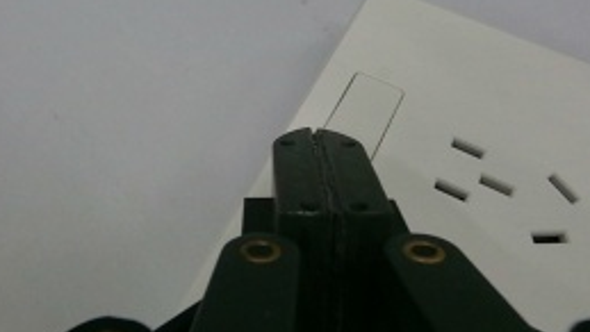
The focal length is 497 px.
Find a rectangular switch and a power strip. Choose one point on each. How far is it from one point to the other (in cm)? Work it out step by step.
Rectangular switch: pixel (365, 110), depth: about 12.6 cm
Power strip: pixel (518, 130), depth: about 12.3 cm
Offset across the image: about 3.8 cm
Depth offset = 12.6 - 12.3 = 0.3 cm
Straight-line distance = sqrt(offset across the image^2 + depth offset^2) = sqrt(3.8^2 + 0.3^2) = 3.8 cm
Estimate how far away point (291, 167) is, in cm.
8.8
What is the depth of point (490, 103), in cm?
12.7
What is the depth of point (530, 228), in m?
0.11
